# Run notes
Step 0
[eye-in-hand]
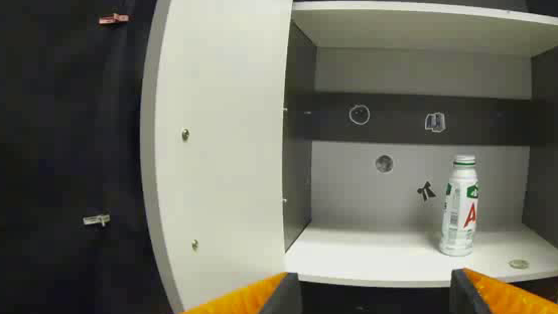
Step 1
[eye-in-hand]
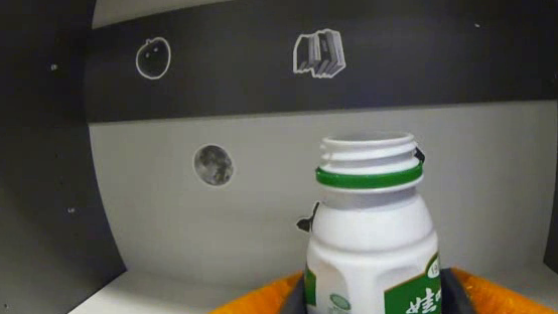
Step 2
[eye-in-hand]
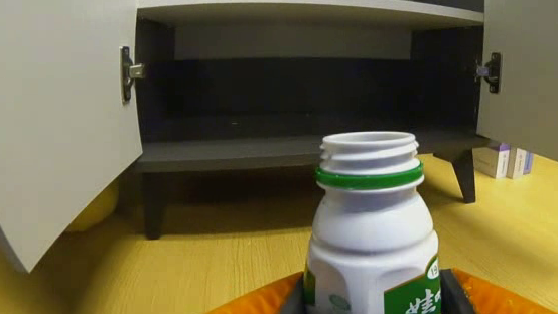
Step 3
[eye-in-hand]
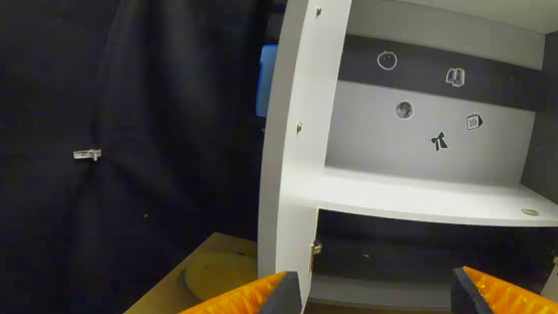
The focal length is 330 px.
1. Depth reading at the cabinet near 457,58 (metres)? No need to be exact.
0.60m.
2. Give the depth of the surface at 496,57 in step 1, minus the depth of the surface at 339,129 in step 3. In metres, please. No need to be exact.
-0.47m.
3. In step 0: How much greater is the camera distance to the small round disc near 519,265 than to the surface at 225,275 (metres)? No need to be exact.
0.11m.
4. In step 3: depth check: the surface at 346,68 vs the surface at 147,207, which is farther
The surface at 147,207.
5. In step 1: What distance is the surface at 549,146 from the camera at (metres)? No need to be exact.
0.24m.
